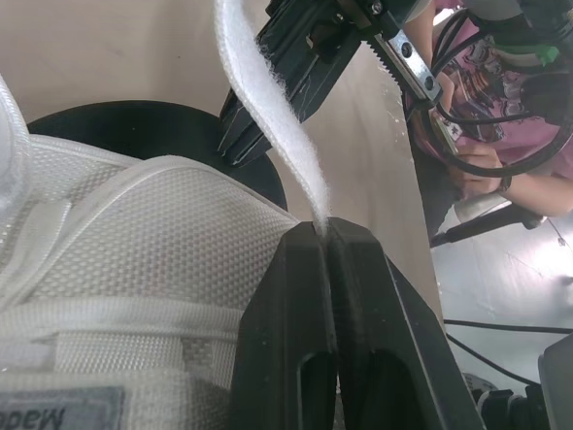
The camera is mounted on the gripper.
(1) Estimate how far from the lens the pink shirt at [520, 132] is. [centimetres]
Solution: Roughly 85.0 cm.
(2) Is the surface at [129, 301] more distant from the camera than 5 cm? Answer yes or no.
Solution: yes
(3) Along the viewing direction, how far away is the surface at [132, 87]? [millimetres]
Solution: Around 170 mm.
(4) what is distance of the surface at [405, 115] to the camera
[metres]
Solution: Looks like 0.353 m.
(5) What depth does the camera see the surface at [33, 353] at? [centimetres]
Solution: Maybe 6.9 cm.
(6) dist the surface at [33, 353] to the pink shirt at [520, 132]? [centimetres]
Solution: They're about 99.0 cm apart.
